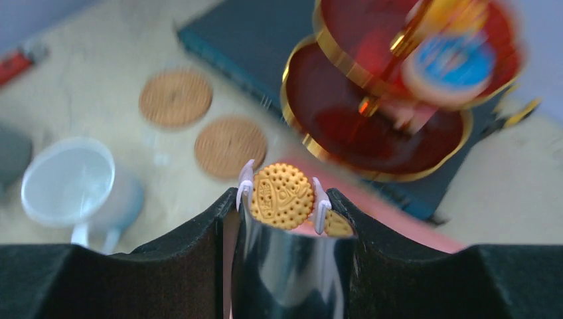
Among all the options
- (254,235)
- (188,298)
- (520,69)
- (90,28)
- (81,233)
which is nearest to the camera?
(188,298)

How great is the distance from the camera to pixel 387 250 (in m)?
0.072

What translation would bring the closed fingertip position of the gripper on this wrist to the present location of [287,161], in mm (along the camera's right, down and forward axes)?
(2, -19, 253)

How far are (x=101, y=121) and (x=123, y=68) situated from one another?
0.100 meters

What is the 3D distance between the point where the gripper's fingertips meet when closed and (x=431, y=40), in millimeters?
209

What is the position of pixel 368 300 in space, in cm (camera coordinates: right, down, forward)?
(2.1, 3.4, 7.3)

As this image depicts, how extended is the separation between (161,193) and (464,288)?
386mm

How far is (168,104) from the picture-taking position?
1.400 feet

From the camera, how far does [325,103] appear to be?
1.237ft

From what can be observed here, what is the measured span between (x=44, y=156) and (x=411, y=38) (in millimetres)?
386

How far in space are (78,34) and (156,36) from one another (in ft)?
0.423

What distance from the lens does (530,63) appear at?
45.3 cm

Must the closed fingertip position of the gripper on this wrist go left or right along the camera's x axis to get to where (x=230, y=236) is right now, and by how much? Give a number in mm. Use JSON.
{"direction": "left", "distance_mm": 20}

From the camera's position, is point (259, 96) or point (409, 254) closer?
point (409, 254)

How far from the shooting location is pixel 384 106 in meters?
0.378

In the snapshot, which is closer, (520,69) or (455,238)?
(520,69)

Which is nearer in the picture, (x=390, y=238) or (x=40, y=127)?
(x=390, y=238)

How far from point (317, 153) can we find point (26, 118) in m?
0.422

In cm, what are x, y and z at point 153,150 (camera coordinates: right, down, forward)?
(-18.6, -1.9, 40.0)

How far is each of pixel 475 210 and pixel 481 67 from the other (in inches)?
8.88

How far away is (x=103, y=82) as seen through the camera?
442 millimetres

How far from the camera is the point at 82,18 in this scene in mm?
496

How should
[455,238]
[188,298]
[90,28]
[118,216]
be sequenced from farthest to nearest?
[90,28]
[455,238]
[118,216]
[188,298]

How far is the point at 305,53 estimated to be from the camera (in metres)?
0.384

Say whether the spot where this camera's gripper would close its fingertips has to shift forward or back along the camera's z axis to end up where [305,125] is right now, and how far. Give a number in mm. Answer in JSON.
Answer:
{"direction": "forward", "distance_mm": 194}

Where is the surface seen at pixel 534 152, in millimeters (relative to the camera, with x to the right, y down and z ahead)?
(375, -18, 432)

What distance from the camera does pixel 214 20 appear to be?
0.450 meters
